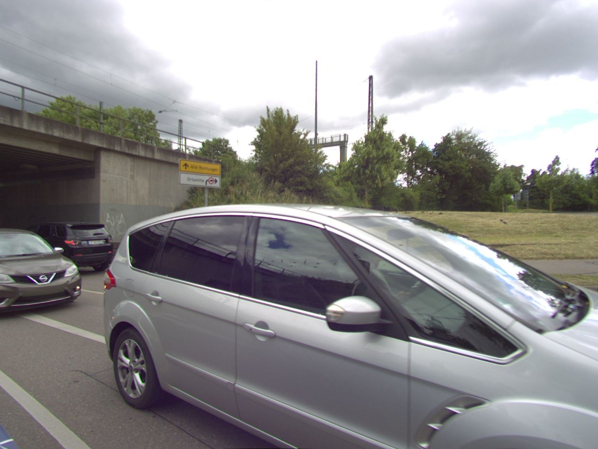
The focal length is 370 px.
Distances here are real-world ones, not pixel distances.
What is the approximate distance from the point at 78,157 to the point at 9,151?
2.70 metres

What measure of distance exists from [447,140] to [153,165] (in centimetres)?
4723

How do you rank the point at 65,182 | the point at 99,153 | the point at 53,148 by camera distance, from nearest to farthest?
the point at 53,148, the point at 99,153, the point at 65,182

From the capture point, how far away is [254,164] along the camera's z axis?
2596 centimetres

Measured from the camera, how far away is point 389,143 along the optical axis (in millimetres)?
19149

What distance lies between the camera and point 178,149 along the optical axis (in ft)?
85.1

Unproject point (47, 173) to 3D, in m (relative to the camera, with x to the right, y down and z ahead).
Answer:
(-13.89, -2.74, 19.59)

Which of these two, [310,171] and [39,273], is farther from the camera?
[310,171]

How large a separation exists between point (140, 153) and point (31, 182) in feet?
22.5

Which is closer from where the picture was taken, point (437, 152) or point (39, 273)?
point (39, 273)

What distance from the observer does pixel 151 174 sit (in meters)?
20.5

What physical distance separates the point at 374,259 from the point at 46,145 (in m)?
17.7

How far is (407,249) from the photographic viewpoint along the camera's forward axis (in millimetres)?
1787

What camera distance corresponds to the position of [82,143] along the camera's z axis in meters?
16.4

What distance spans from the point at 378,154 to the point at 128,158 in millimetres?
12944

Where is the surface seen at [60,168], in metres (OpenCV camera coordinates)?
(-12.80, -2.90, 19.10)

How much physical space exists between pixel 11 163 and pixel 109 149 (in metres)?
5.41

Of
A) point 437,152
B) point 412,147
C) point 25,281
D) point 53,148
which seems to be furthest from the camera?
point 437,152

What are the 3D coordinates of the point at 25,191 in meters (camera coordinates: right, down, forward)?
(-15.80, -1.89, 20.41)

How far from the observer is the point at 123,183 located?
18.9 metres

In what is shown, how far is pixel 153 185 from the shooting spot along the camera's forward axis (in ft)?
67.6

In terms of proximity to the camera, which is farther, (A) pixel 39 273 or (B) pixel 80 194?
(B) pixel 80 194

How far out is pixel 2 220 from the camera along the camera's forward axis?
844 inches
